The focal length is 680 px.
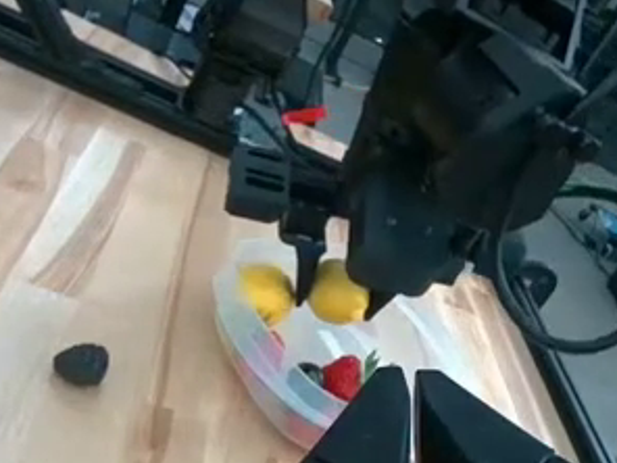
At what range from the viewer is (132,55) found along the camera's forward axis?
2.425 feet

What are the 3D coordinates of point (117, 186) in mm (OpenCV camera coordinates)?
(-147, -34, 547)

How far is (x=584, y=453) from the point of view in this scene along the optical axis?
531 millimetres

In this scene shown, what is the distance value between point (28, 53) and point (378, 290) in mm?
430

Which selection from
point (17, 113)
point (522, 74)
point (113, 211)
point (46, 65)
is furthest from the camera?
point (46, 65)

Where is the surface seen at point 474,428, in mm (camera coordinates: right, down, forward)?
(20, 24, 80)

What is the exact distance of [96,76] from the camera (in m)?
0.65

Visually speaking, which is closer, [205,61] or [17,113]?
[17,113]

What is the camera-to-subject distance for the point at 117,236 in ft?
1.62

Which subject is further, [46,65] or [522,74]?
[46,65]

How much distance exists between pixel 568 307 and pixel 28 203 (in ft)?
10.24

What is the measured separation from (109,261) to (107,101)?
236 mm

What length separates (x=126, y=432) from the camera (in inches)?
13.97

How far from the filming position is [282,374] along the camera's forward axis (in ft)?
1.27

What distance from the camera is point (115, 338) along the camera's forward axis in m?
0.41

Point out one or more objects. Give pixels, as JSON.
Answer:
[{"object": "tupperware", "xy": [292, 351]}]

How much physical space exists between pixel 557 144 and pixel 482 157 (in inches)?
1.25

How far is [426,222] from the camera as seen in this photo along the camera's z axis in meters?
0.34
